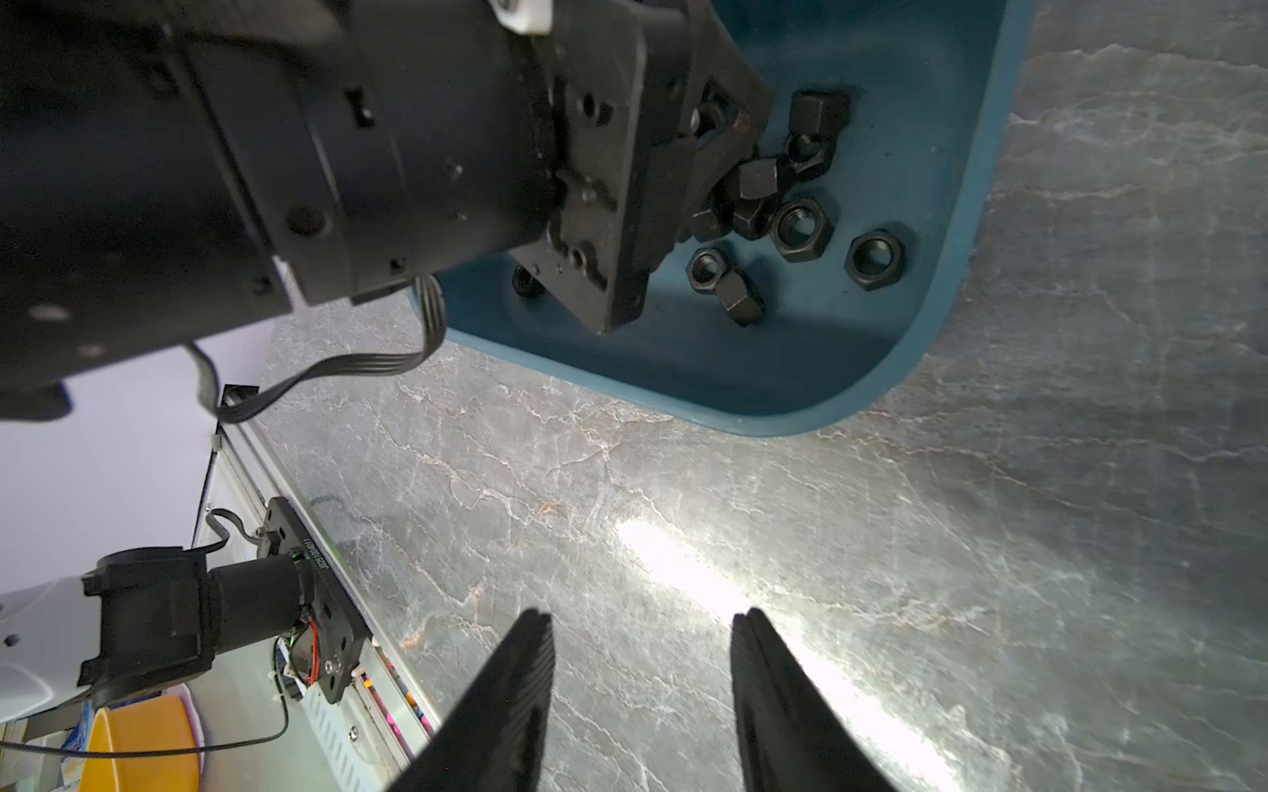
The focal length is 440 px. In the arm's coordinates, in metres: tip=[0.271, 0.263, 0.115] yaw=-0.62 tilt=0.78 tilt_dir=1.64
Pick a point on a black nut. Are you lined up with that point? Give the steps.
Black nut: pixel (803, 226)
Going straight down, the gripper lands at: (772, 546)
Offset right in the picture ≈ 0.017 m
Offset up in the picture ≈ 0.120 m
Picture right, in the arm's axes = (cos(yaw), sin(yaw)) = (cos(-0.62), sin(-0.62)) = (0.814, -0.581)
Picture up, in the arm's axes = (-sin(yaw), cos(yaw)) = (0.581, 0.814)
Move = offset right × picture right + offset up × picture up = 0.017 × (0.814, -0.581) + 0.120 × (0.581, 0.814) = (0.084, 0.088) m
New position = tip + move = (0.271, 0.263) + (0.084, 0.088) = (0.355, 0.351) m
Distance to move = √(0.084² + 0.088²) = 0.122 m
Lined up (within 0.02 m)? 0.122 ≥ 0.02, so no
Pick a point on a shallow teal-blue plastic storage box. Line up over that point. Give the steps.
Shallow teal-blue plastic storage box: pixel (926, 59)
Going straight down, the gripper lands at: (772, 546)
Offset right in the picture ≈ 0.062 m
Offset up in the picture ≈ 0.165 m
Picture right, in the arm's axes = (cos(yaw), sin(yaw)) = (cos(-0.62), sin(-0.62)) = (0.814, -0.581)
Picture up, in the arm's axes = (-sin(yaw), cos(yaw)) = (0.581, 0.814)
Move = offset right × picture right + offset up × picture up = 0.062 × (0.814, -0.581) + 0.165 × (0.581, 0.814) = (0.146, 0.098) m
New position = tip + move = (0.271, 0.263) + (0.146, 0.098) = (0.417, 0.361) m
Distance to move = √(0.146² + 0.098²) = 0.176 m
Lined up already (within 0.02 m)? 0.176 ≥ 0.02, so no
